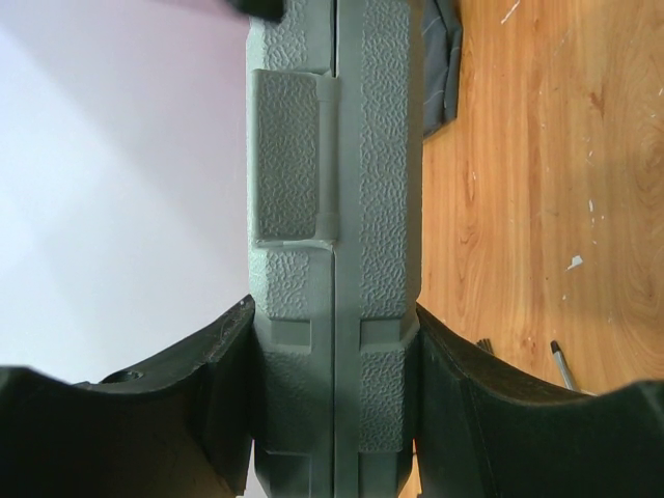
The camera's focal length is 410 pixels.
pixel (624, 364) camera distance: 25.7 cm
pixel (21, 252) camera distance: 60.8 cm
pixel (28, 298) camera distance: 60.5 cm
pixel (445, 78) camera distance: 46.7 cm
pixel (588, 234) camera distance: 28.8 cm
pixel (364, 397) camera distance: 10.4 cm
